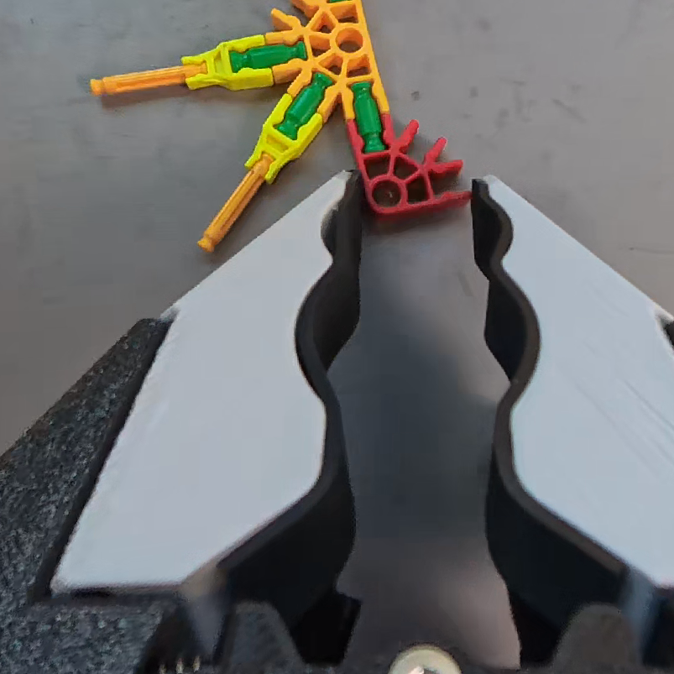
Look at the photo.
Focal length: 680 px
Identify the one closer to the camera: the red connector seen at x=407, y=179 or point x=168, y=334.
point x=168, y=334
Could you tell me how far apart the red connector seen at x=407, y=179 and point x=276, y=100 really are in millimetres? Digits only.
37
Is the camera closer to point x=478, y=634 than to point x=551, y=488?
No
